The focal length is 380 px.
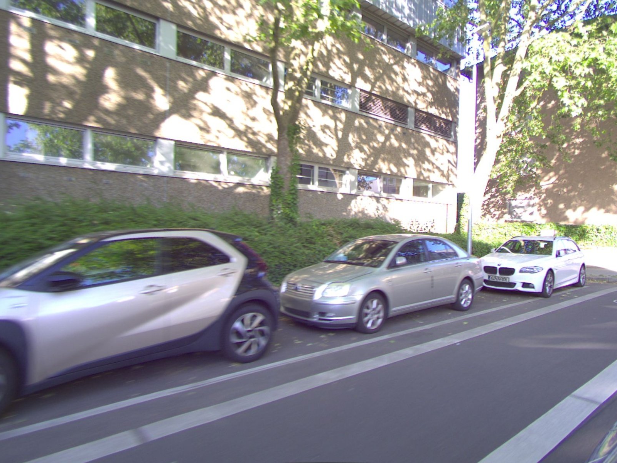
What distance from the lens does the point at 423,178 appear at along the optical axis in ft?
70.1

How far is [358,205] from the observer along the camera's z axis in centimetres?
1834

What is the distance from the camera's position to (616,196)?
20.8 metres

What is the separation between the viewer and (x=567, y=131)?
22716mm

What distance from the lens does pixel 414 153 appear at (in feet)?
68.3

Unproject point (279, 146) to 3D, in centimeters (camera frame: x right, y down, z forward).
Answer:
(-80, -233, 1094)

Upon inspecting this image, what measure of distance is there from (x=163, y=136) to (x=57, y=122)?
2.87 meters

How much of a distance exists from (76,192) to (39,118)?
210 centimetres

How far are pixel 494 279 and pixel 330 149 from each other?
9.85 metres

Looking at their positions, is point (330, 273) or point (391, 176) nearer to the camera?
point (330, 273)

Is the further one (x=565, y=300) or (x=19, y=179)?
(x=19, y=179)

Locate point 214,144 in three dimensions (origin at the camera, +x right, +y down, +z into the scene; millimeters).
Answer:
(-3364, -2983, 13870)

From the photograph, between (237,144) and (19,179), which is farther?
(237,144)

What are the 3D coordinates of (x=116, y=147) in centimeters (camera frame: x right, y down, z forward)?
(-723, -303, 1479)

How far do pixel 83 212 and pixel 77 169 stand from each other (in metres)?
4.68

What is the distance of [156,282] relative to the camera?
12.7 ft

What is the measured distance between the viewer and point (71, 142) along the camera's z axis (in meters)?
14.1

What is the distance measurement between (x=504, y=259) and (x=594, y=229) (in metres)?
11.7

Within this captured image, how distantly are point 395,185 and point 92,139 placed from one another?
17629 millimetres

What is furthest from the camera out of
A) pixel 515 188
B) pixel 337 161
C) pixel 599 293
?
pixel 515 188

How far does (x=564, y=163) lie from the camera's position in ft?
75.0

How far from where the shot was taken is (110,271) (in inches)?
196

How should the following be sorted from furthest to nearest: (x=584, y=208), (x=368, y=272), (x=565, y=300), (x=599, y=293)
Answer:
(x=584, y=208)
(x=599, y=293)
(x=565, y=300)
(x=368, y=272)
